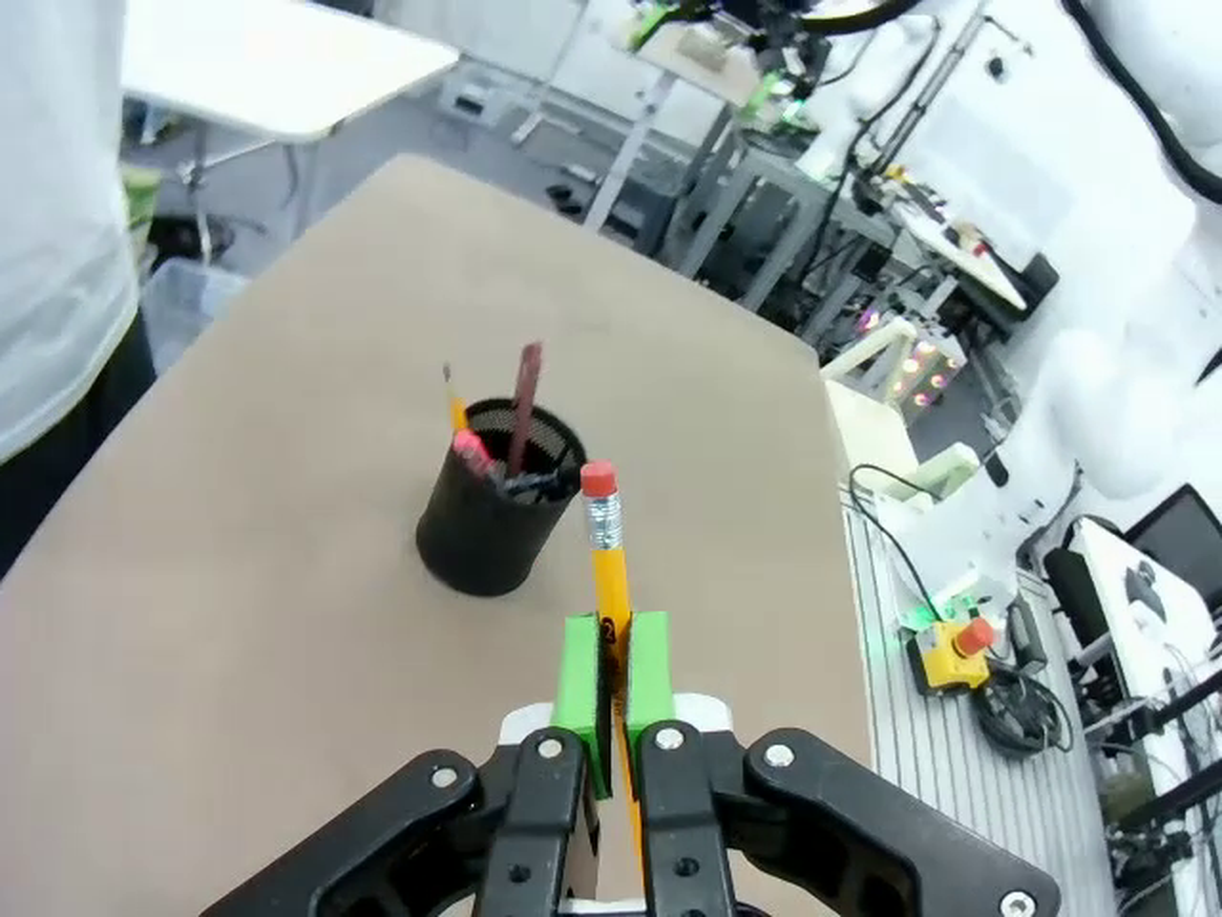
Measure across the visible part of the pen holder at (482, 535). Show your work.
True size ~ 7.2 cm
Opposite edges: (441, 470), (552, 525)
Apparent size = sqrt((552 - 441)**2 + (525 - 470)**2) = 124 px
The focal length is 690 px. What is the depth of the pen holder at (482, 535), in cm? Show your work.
Depth = focal length * true size / apparent size = 690 * 7.2 / 124 = 40.1 cm
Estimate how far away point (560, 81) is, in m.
3.500
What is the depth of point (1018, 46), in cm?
192.3
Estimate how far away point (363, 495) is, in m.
0.449
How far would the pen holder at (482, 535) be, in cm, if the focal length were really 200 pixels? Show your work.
Depth = focal length * true size / apparent size = 200 * 7.2 / 124 = 11.6 cm
